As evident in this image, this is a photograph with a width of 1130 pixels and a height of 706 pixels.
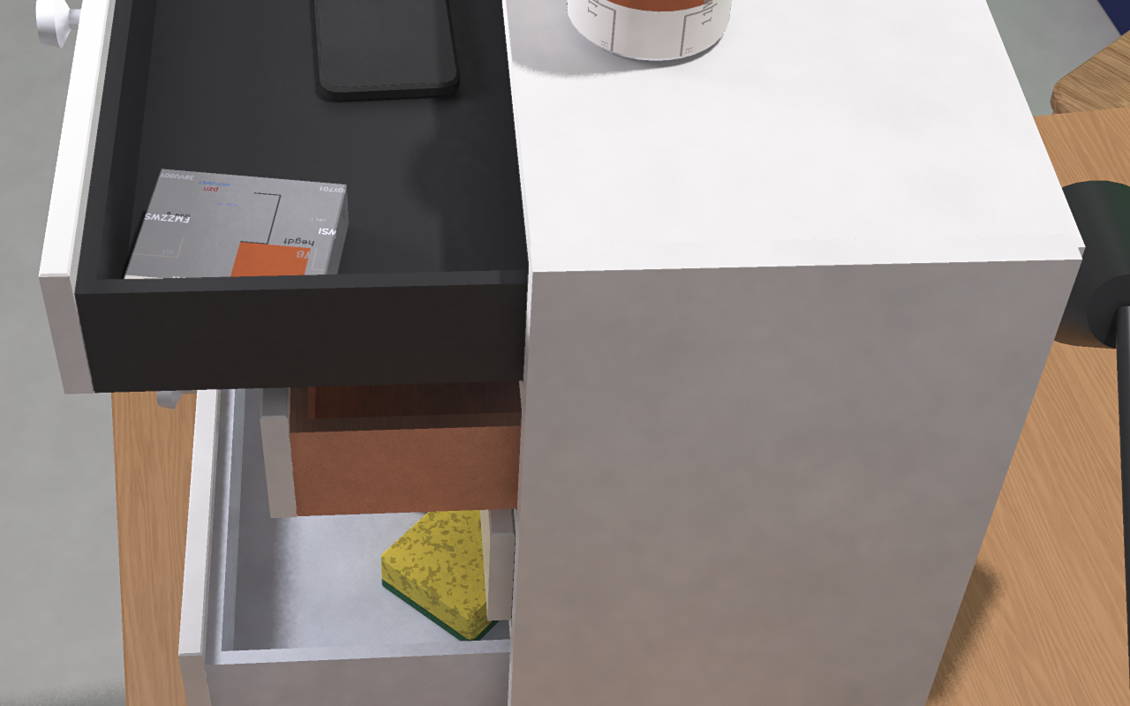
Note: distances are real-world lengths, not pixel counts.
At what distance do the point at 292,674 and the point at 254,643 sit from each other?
7.2cm

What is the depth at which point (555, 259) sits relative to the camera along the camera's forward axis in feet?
2.362

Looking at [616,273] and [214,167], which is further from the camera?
[214,167]

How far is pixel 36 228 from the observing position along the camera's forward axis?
273.2 cm

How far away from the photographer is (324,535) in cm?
106.5

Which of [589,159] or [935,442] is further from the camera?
[935,442]

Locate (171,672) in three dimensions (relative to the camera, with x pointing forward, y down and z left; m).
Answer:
(1.121, 0.196, 0.241)

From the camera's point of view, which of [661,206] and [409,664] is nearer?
[661,206]

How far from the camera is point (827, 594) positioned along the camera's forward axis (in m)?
0.892

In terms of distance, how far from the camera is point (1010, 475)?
1.264 metres

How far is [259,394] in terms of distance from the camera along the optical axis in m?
1.138

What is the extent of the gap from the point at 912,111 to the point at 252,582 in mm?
473

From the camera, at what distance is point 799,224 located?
2.435 ft

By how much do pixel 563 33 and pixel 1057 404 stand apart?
631mm

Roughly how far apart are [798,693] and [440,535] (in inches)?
8.70

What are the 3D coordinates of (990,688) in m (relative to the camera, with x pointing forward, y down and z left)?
(1.143, 0.210, -0.267)

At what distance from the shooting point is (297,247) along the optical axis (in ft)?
2.644
